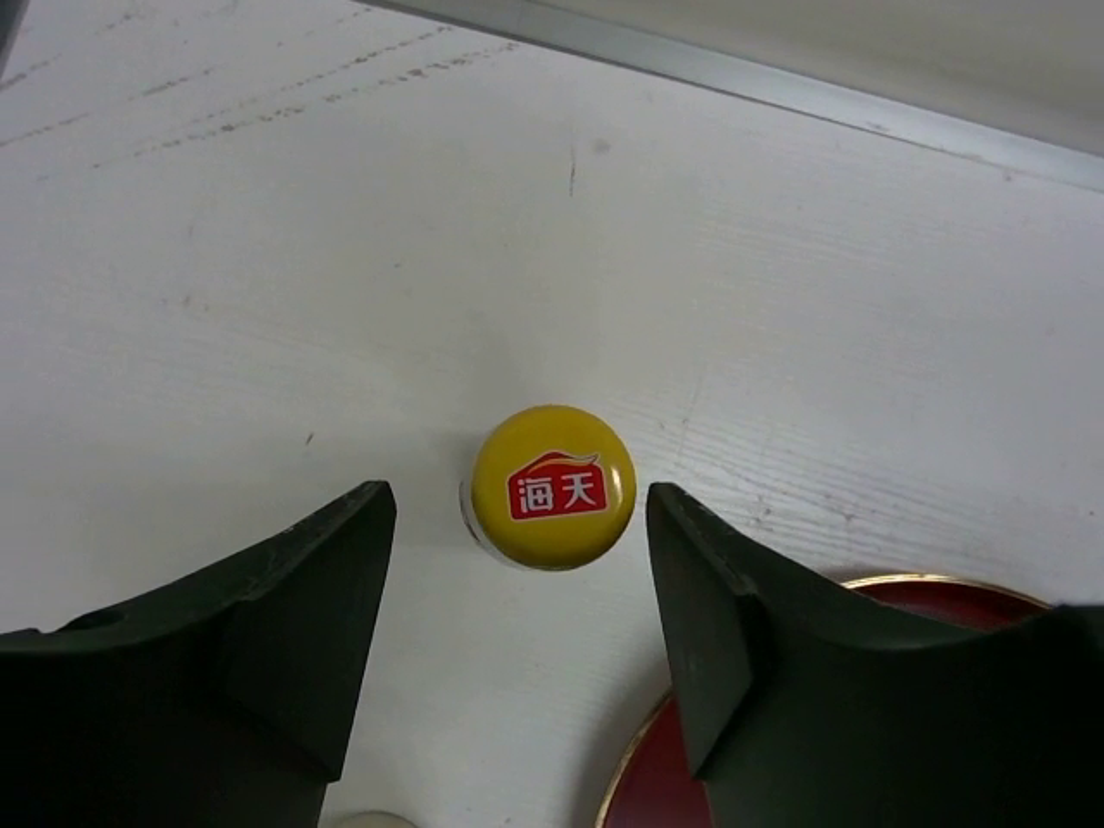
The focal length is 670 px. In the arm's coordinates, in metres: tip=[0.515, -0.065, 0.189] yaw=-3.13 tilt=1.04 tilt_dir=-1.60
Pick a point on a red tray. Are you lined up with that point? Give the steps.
Red tray: at (652, 792)
Spot straight below the gripper: (517, 498)
Error right in the image ~ 0.068 m
Error up in the image ~ -0.125 m
Image right, in the arm's axes = (cos(yaw), sin(yaw)) = (cos(-3.13), sin(-3.13)) = (-1.000, -0.012)
Image up, in the arm's axes = (-sin(yaw), cos(yaw)) = (0.012, -1.000)
Move = error right * image right + error up * image up = 0.068 * (-1.000, -0.012) + (-0.125) * (0.012, -1.000) = (-0.070, 0.124) m
Goal = tip + move = (0.515, -0.065) + (-0.070, 0.124) = (0.445, 0.059) m
Length of the move = sqrt((-0.070)**2 + 0.124**2) = 0.142 m
Lined up (within 0.02 m)? 0.142 >= 0.02, so no
